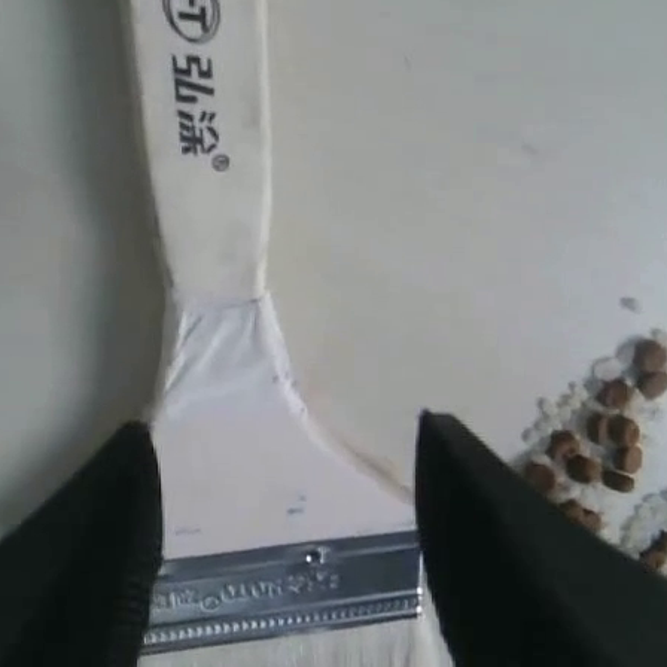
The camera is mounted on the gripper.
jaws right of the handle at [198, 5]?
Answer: yes
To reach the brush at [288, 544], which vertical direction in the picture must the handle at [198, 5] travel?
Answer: down
